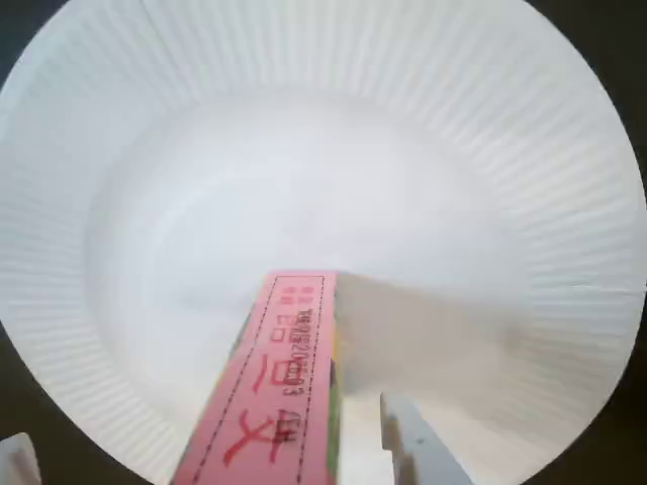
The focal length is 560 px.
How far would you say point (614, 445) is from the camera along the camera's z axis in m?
0.169
